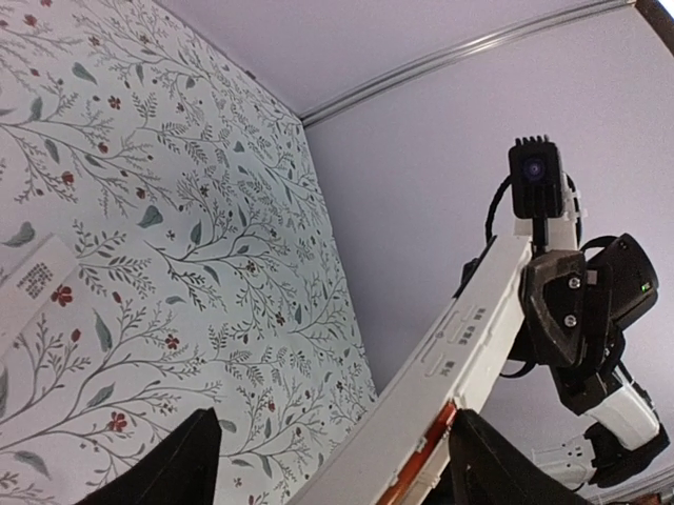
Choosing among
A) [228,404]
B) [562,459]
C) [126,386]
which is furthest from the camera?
[562,459]

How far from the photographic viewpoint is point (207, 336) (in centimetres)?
31.8

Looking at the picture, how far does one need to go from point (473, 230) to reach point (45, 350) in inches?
27.01

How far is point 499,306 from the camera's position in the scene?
0.121 m

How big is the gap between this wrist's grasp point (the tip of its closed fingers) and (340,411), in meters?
0.441

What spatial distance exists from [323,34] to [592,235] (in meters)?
0.648

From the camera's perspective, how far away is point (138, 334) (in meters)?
0.247

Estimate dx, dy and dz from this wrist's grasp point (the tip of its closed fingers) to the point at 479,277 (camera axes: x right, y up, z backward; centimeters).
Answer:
(5.9, 4.0, -4.5)

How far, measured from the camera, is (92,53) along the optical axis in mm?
270

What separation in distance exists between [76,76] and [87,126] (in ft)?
0.185

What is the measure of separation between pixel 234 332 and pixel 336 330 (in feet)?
0.835

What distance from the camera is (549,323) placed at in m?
0.145

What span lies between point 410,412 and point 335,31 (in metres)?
0.689

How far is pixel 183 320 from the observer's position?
0.298m

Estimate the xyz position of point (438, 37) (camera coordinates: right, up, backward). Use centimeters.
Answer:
(23.0, 46.2, -67.8)

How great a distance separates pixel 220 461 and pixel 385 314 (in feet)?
1.635

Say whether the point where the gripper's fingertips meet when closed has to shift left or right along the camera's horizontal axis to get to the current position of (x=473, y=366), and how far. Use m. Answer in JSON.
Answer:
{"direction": "right", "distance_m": 0.043}

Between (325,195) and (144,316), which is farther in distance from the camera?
(325,195)

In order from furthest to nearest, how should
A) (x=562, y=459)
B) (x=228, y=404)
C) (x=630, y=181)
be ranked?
(x=630, y=181), (x=562, y=459), (x=228, y=404)

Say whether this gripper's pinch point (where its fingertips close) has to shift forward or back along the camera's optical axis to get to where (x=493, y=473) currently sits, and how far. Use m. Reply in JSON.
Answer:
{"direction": "back", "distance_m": 0.028}

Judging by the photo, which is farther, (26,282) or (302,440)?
(302,440)

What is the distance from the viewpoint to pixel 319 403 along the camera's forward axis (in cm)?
44.9

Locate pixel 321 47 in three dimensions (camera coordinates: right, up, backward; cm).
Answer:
(-2.5, 39.5, -63.8)

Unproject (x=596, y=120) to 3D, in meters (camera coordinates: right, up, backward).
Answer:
(0.557, 0.268, -0.591)

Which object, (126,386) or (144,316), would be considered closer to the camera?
(126,386)

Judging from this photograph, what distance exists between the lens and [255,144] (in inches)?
21.38

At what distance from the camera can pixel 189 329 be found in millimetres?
298
